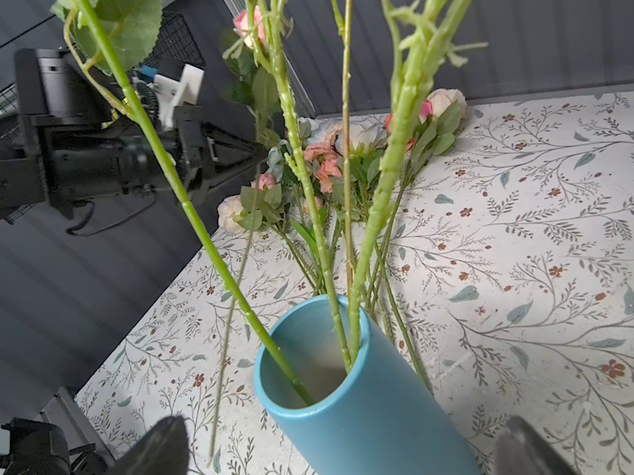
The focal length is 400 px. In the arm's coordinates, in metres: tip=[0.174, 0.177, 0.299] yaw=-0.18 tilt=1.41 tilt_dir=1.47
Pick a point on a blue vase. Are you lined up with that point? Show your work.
Blue vase: pixel (376, 436)
Spot straight below the gripper: below the picture
Offset right in the picture ~ -0.033 m
Offset up in the picture ~ 0.055 m
Picture right, in the arm's axes = (cos(yaw), sin(yaw)) = (cos(-0.18), sin(-0.18)) = (0.984, -0.179)
Picture up, in the arm's axes = (-sin(yaw), cos(yaw)) = (0.179, 0.984)
Move = offset right * picture right + offset up * picture up = -0.033 * (0.984, -0.179) + 0.055 * (0.179, 0.984) = (-0.023, 0.060) m
New position = tip + move = (0.174, 0.177) + (-0.023, 0.060) = (0.151, 0.237) m
Length of the move = sqrt((-0.023)**2 + 0.060**2) = 0.064 m
Lined up (within 0.02 m)? 0.064 >= 0.02, so no
